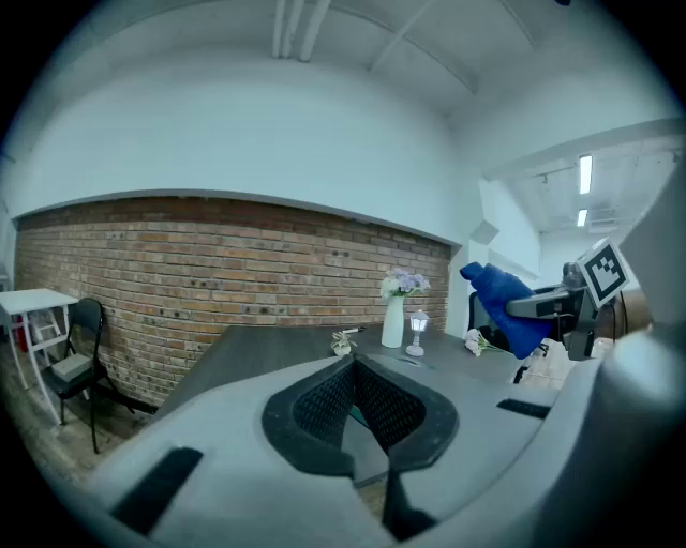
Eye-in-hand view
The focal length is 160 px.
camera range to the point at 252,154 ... 644 millimeters
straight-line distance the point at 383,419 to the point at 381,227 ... 1111 millimeters
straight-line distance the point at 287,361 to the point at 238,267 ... 566 millimeters
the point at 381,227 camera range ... 1083 millimeters
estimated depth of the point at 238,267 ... 762 millimeters
